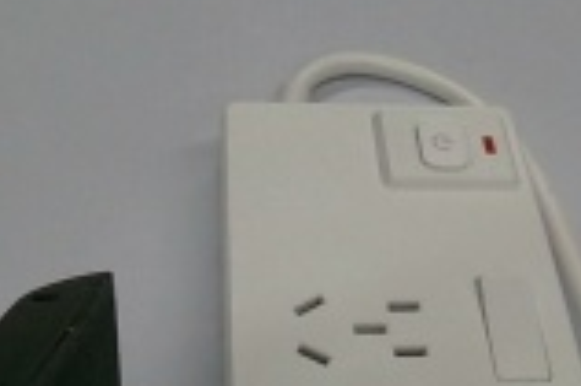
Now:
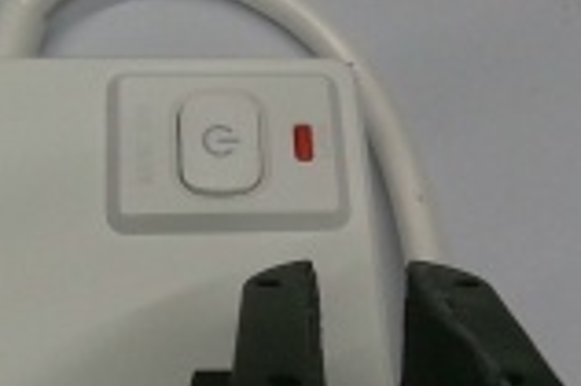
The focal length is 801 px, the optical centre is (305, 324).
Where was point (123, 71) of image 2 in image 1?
[379, 109]
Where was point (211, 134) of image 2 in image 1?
[437, 138]
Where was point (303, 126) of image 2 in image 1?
[487, 137]
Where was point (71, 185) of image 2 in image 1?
[359, 166]
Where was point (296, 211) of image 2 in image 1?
[492, 179]
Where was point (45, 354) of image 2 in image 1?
[358, 248]
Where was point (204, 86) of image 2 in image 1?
[429, 116]
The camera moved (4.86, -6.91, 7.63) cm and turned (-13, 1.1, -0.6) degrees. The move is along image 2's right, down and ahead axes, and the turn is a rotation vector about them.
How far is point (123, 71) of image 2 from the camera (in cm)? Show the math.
In image 1: (379, 109)
Lens distortion: small
With the camera's turn undone = (379, 109) rotated by (13, -1.1, 0.6) degrees = (373, -101)
Parallax in x = 373 - 123 = 250 px
Pixels from centre = 373 - 305 = 68 px
Depth = (focal length * move right - pixels from centre * move ahead) / parallax = (801 * 4.86 - 68 * 7.63) / 250 = (3892.86 - 518.84) / 250 = 3374.02 / 250 = 13.5 cm
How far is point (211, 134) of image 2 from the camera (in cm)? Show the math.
In image 1: (437, 138)
Lens distortion: small
With the camera's turn undone = (437, 138) rotated by (13, -1.1, 0.6) degrees = (435, -65)
Parallax in x = 435 - 211 = 224 px
Pixels from centre = 435 - 305 = 130 px
Depth = (focal length * move right - pixels from centre * move ahead) / parallax = (801 * 4.86 - 130 * 7.63) / 224 = (3892.86 - 991.9) / 224 = 2900.96 / 224 = 13.0 cm
